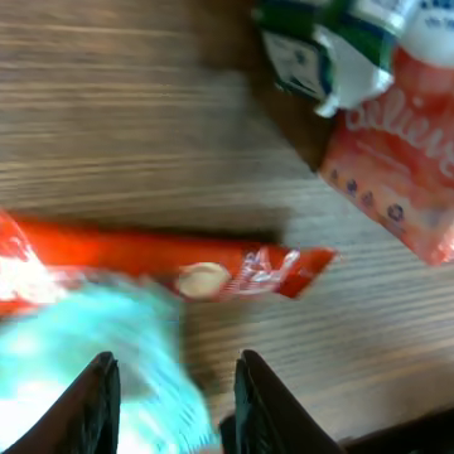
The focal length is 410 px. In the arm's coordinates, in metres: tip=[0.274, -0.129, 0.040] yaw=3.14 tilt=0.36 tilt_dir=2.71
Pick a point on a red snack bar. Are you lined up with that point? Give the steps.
Red snack bar: at (91, 265)
Going straight down, the gripper lands at: (129, 253)
Gap right in the picture ~ -0.012 m
Gap up in the picture ~ -0.003 m
Picture right, in the arm's axes = (cos(yaw), sin(yaw)) = (cos(3.14), sin(3.14)) = (-1.000, 0.002)
Picture up, in the arm's axes = (-sin(yaw), cos(yaw)) = (-0.002, -1.000)
Move = gap right * picture right + gap up * picture up = -0.012 * (-1.000, 0.002) + (-0.003) * (-0.002, -1.000) = (0.012, 0.003) m
Target = tip + move = (0.274, -0.129) + (0.012, 0.003) = (0.286, -0.126) m
Distance to move = sqrt(0.012**2 + 0.003**2) = 0.012 m
Lined up (within 0.02 m)? 0.012 < 0.02, so yes
